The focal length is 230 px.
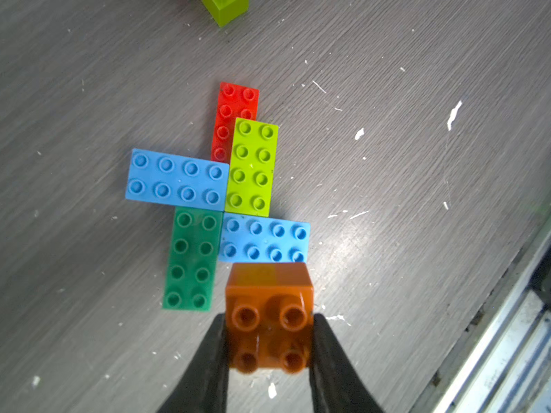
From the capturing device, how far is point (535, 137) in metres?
0.278

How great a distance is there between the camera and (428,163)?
0.801ft

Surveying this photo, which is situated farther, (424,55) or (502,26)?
(502,26)

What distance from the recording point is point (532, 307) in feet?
0.877

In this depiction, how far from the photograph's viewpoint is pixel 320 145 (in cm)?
21.8

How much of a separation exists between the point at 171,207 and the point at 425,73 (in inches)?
11.17

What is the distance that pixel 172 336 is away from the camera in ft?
0.603

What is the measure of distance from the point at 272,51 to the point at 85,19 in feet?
0.511

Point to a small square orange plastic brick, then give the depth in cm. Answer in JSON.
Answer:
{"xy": [269, 286], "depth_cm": 8.2}

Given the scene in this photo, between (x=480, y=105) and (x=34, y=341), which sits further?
(x=480, y=105)

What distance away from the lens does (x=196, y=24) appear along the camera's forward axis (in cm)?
19.5

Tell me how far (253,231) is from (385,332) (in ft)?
0.550

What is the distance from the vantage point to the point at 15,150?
0.163m

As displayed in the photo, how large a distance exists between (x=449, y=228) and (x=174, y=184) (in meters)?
0.267

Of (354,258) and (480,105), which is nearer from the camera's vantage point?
(354,258)

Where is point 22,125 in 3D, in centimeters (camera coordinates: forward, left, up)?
(16.4, 19.1, 5.7)

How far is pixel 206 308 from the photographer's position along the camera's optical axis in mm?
150

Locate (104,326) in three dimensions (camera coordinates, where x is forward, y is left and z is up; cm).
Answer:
(17.3, 13.0, -8.6)
